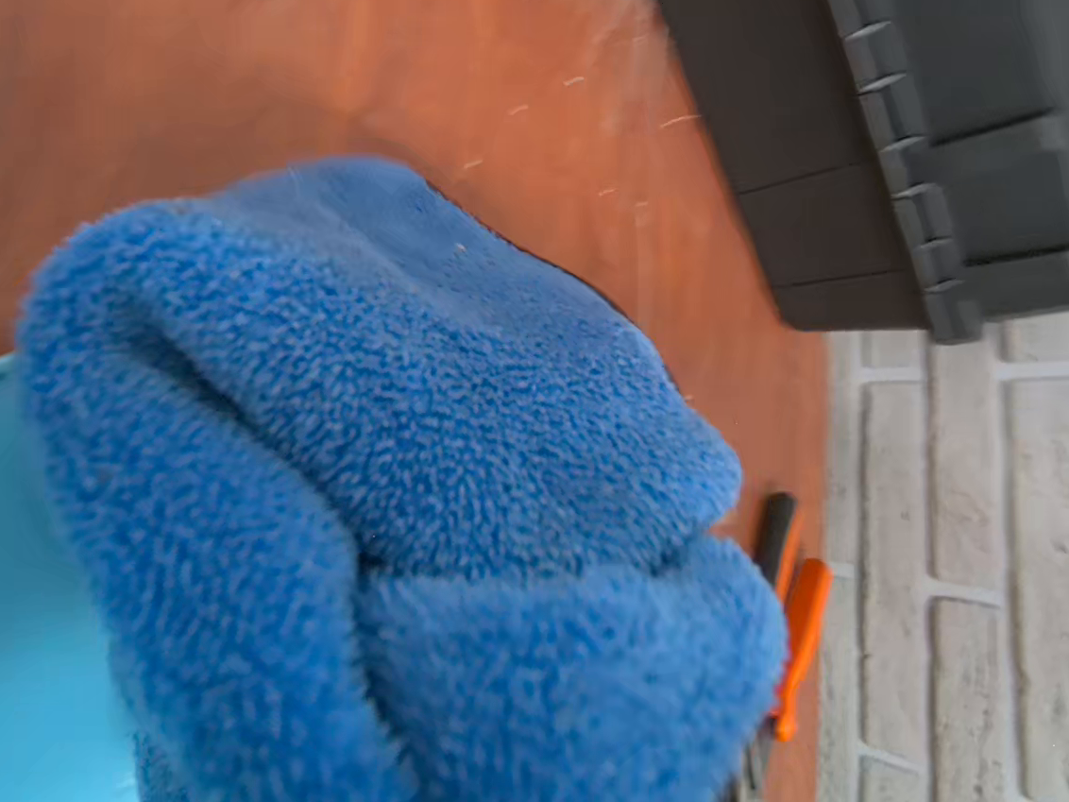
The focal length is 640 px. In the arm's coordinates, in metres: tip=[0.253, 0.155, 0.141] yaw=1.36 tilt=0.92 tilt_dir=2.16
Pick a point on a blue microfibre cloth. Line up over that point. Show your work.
Blue microfibre cloth: pixel (505, 669)
Where the gripper would land: (215, 566)
Error right in the picture ≈ -0.029 m, after correcting for the viewing angle (in raw pixels, the point is right of the landing spot)
Error up in the picture ≈ 0.016 m, after correcting for the viewing angle (in raw pixels, the point is below the landing spot)
Picture right, in the arm's axes = (cos(yaw), sin(yaw)) = (cos(1.36), sin(1.36)) = (0.209, 0.978)
Picture up, in the arm's axes = (-sin(yaw), cos(yaw)) = (-0.978, 0.209)
Move = error right × picture right + error up × picture up = -0.029 × (0.209, 0.978) + 0.016 × (-0.978, 0.209) = (-0.022, -0.025) m
Target = tip + move = (0.253, 0.155) + (-0.022, -0.025) = (0.231, 0.130) m
Distance to move = √((-0.022)² + (-0.025)²) = 0.033 m
Lined up already (within 0.02 m)? 0.033 ≥ 0.02, so no
